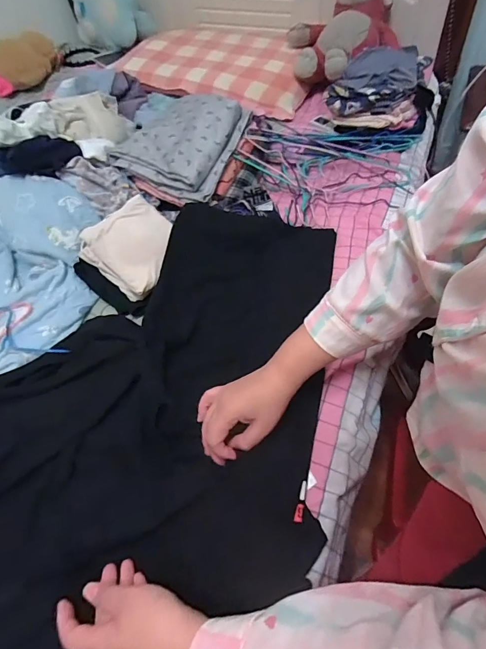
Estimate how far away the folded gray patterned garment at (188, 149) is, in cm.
84.7
